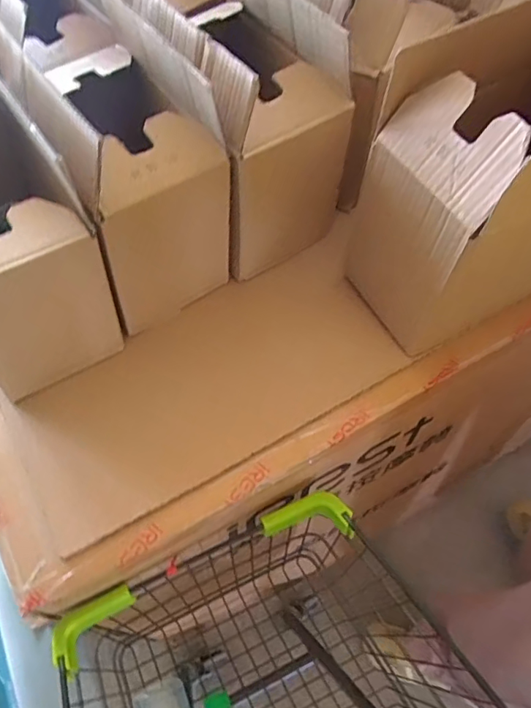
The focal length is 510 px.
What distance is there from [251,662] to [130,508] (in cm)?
36.7

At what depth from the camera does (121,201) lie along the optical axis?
41.7cm

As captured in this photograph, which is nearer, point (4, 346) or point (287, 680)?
point (4, 346)

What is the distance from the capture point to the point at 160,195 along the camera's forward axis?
1.432ft

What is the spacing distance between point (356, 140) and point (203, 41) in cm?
20.2

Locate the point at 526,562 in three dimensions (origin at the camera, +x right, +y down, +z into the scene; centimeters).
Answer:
(55.4, 45.5, 114.3)

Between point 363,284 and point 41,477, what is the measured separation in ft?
1.31

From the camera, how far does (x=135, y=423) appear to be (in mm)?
568

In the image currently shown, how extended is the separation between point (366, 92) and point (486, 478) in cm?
104.2

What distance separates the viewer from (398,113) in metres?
0.43

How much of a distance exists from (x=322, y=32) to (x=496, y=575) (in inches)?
44.01

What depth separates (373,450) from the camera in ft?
1.88

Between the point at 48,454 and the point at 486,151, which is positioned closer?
the point at 486,151

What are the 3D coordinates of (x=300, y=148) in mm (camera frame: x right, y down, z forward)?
(28, -189, 497)

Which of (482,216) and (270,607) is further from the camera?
(270,607)

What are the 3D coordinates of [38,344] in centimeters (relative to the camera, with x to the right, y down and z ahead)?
(-22.1, -0.8, 46.5)

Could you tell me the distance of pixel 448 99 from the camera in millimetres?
416

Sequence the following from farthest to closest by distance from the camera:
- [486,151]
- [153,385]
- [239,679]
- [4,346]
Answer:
[239,679]
[153,385]
[4,346]
[486,151]

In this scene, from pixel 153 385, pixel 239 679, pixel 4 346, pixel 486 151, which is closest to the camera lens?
pixel 486 151

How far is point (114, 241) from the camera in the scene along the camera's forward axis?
1.434 feet

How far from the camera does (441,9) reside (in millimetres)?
580

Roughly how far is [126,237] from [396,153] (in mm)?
234

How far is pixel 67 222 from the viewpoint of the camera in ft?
1.30
